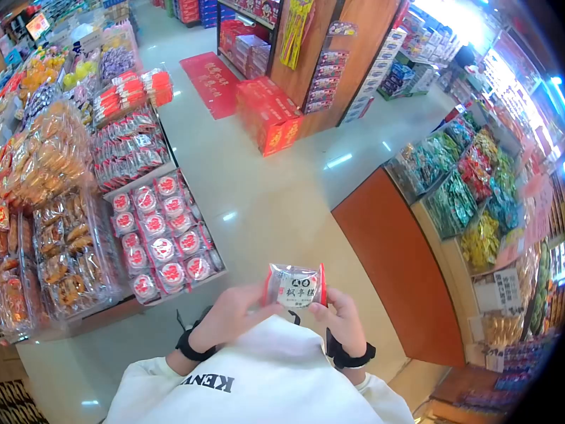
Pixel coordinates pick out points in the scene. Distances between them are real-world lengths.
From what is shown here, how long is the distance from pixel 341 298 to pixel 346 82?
1812 mm

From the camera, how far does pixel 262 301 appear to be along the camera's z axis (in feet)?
0.955

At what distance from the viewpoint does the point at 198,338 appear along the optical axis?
0.250 m

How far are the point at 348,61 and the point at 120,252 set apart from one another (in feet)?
6.436

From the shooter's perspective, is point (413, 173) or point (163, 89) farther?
point (413, 173)

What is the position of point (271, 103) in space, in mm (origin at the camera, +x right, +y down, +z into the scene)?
(-66, -809, 1481)

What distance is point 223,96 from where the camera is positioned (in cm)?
200.1

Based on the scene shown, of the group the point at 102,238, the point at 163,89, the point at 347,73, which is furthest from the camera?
the point at 347,73

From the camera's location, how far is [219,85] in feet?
6.733

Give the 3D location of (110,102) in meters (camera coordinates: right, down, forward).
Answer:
(-0.683, -0.452, 0.588)

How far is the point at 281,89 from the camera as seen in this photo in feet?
5.333

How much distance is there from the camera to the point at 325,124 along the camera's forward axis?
6.386 feet

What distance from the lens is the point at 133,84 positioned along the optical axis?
2.064 feet

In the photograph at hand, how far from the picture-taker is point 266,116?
4.770ft

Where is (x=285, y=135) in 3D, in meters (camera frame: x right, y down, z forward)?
(0.031, -0.611, 1.673)

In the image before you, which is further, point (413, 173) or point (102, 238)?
point (413, 173)

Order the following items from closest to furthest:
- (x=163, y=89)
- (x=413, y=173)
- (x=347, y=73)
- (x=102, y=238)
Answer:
(x=102, y=238), (x=163, y=89), (x=413, y=173), (x=347, y=73)

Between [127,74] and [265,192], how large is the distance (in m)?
1.802

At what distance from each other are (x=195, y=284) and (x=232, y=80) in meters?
2.323

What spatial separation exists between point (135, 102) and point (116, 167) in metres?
0.353

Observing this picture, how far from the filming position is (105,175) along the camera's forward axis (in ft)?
1.592

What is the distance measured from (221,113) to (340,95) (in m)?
1.169
